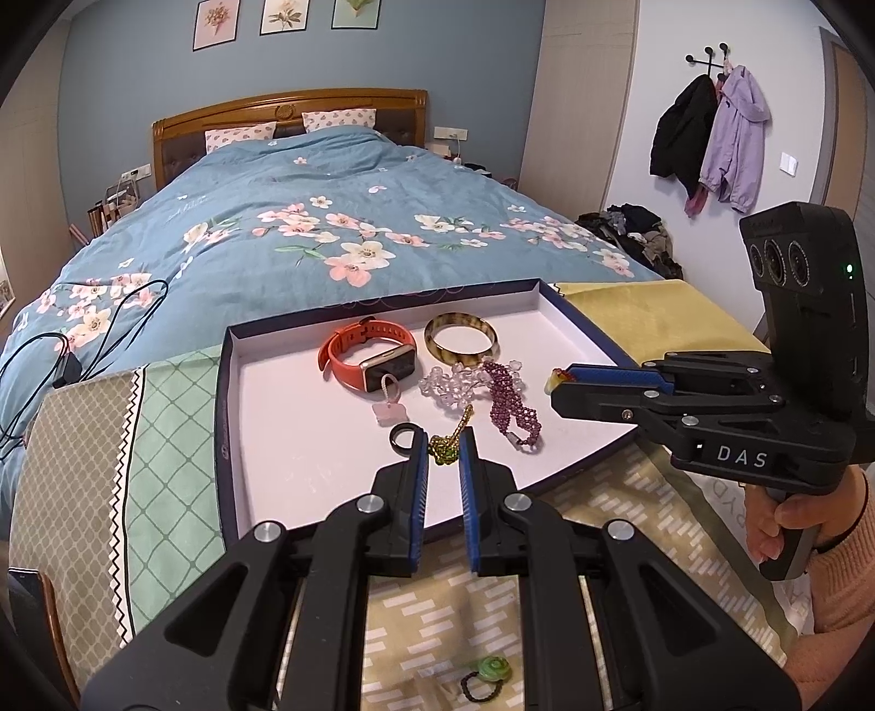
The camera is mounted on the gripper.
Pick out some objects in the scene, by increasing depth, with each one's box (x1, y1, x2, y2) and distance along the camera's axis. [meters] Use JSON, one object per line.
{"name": "white shallow box", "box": [215, 280, 634, 544], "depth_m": 0.192}
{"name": "purple beaded bracelet", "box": [482, 359, 541, 448], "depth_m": 0.230}
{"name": "orange smartwatch", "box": [318, 317, 416, 392], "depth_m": 0.233}
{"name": "brown patterned bangle", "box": [424, 312, 499, 367], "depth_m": 0.260}

